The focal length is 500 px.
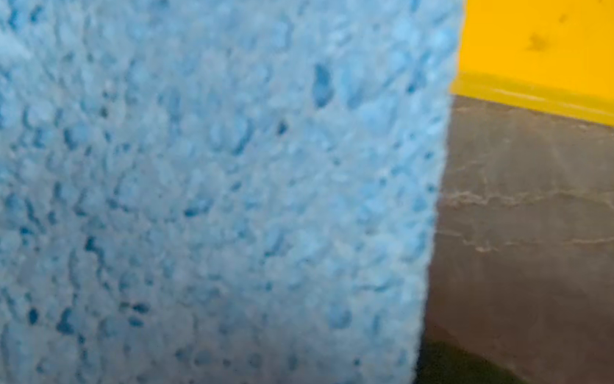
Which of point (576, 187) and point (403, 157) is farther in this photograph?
point (576, 187)

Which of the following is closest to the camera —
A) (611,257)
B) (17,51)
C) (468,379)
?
(17,51)

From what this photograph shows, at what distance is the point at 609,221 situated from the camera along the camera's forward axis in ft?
0.70

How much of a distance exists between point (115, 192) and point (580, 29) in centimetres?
19.9

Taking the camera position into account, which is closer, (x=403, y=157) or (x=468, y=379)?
(x=403, y=157)

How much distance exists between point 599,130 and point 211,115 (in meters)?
0.19

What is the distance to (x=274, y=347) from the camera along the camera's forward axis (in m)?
0.07

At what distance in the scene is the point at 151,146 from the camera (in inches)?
2.74

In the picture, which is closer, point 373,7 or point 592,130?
point 373,7

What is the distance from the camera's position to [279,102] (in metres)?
0.07

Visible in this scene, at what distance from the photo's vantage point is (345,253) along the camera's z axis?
3.09 inches

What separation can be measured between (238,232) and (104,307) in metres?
0.02

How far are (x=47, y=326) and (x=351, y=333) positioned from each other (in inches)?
1.80

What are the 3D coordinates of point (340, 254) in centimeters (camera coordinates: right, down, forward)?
(0.4, 0.9, 7.8)

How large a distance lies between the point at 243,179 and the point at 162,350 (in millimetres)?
27

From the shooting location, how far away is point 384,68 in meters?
0.08

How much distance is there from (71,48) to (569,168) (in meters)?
0.19

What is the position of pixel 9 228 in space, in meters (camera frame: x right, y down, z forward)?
(-0.042, 0.005, 0.064)

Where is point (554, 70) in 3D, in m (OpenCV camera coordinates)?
(0.079, -0.038, 0.209)

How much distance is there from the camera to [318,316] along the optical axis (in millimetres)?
77

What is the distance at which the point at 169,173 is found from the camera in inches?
2.77

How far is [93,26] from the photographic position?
0.07 metres

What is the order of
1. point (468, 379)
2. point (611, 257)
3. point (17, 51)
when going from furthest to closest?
point (611, 257) > point (468, 379) > point (17, 51)
